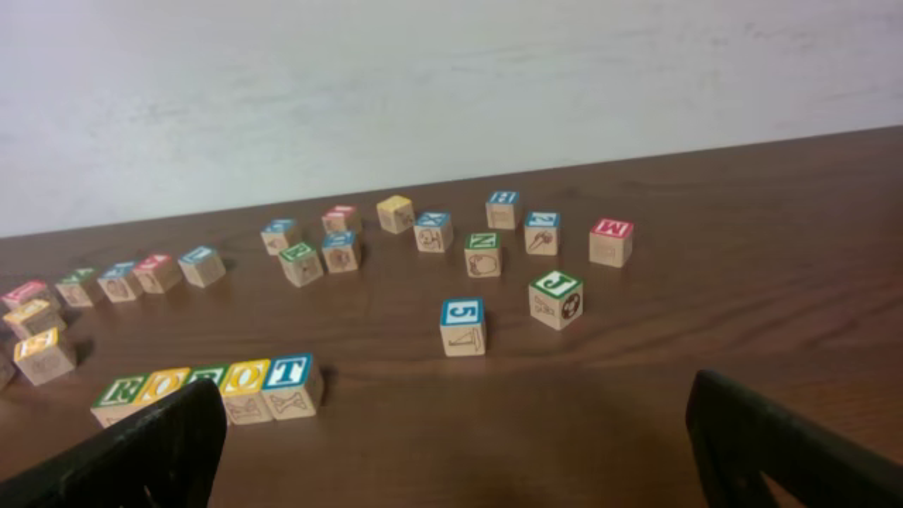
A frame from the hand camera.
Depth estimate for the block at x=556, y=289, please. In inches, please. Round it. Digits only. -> 13
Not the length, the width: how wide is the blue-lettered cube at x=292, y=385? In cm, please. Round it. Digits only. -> 4
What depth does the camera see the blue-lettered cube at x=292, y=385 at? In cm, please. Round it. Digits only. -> 30
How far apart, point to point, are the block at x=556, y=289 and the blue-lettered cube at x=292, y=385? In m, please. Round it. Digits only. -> 0.20
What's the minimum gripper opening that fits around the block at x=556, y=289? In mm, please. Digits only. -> 39
